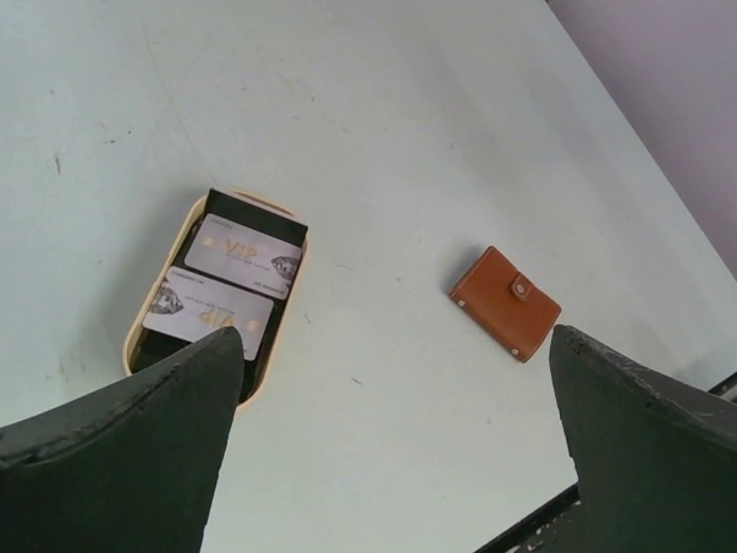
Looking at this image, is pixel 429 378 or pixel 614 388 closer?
pixel 614 388

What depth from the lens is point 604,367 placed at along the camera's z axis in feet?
0.351

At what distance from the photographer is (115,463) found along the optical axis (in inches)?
3.35

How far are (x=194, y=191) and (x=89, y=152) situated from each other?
92 mm

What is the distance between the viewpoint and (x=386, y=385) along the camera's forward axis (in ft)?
1.552

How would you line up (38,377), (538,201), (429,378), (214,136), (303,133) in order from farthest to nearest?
(538,201) > (303,133) > (214,136) > (429,378) > (38,377)

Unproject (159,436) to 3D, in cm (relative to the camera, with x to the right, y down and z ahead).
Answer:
(-3.8, 2.9, 10.0)

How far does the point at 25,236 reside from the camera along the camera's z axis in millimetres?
424

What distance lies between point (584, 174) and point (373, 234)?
13.85 inches

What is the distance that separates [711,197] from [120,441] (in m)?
0.928

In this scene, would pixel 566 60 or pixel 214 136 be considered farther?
pixel 566 60

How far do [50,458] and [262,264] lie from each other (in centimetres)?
38.1

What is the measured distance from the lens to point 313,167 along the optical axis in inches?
21.70

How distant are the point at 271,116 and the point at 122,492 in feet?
1.702

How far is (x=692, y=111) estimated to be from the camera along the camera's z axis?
30.89 inches

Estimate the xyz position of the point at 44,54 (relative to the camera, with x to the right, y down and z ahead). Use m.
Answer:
(-0.299, -0.205, 0.500)

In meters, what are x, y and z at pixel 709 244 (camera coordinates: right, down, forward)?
(0.505, -0.048, 0.742)

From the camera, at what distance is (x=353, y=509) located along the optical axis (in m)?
0.418

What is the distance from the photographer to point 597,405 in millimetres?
111

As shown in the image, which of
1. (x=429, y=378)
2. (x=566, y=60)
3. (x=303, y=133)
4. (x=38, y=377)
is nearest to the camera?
(x=38, y=377)

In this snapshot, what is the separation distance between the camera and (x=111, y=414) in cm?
8.7

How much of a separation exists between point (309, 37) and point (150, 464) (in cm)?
62.7

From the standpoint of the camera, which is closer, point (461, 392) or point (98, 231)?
point (98, 231)
